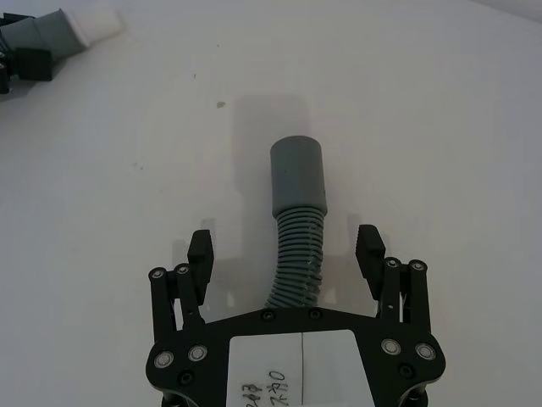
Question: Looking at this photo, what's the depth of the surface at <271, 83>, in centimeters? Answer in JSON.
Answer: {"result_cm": 19.5}

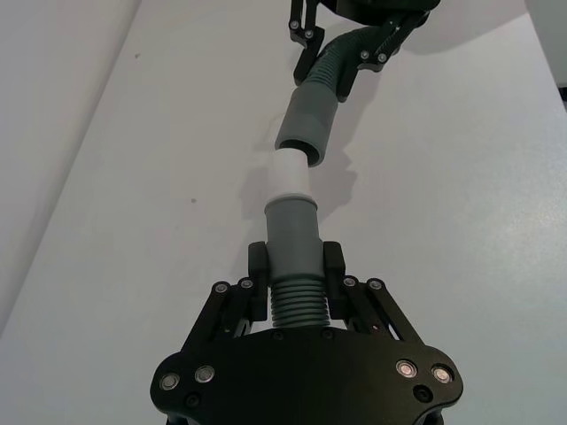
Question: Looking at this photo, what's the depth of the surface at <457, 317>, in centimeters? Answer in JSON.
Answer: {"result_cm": 23.3}

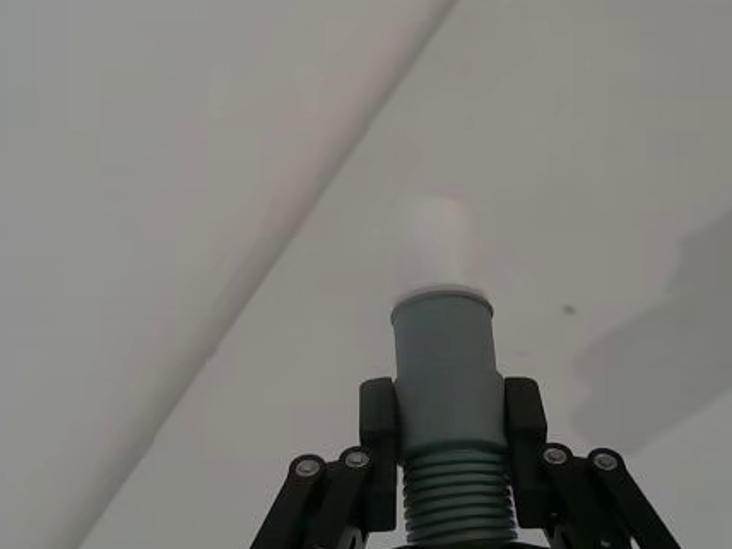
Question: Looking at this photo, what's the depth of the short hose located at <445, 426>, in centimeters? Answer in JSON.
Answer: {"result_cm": 14.2}

